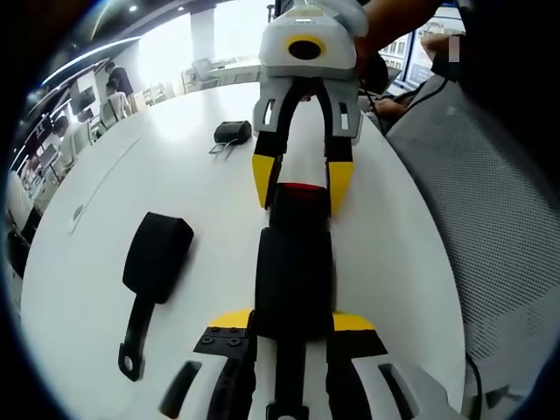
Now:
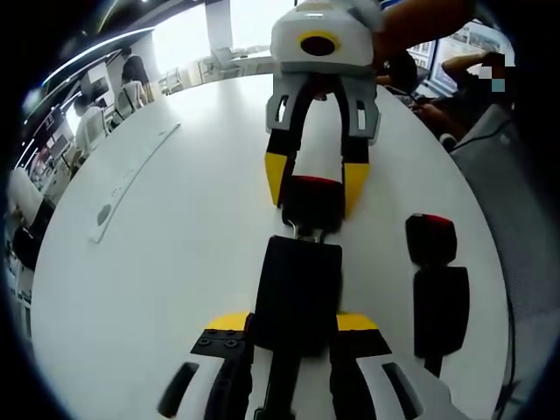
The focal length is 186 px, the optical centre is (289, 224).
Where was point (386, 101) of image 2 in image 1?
hidden
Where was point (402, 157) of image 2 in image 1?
[317, 136]
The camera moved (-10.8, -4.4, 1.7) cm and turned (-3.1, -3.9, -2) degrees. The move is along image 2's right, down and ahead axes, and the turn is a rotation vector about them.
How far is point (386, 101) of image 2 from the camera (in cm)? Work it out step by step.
Same point in image 1: hidden, so can't triangulate
Depth by eye: about 39.0 cm
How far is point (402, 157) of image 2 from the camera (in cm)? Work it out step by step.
Same point in image 1: (317, 136)
Lens distortion: too large to triangulate
Depth by eye: about 23.4 cm
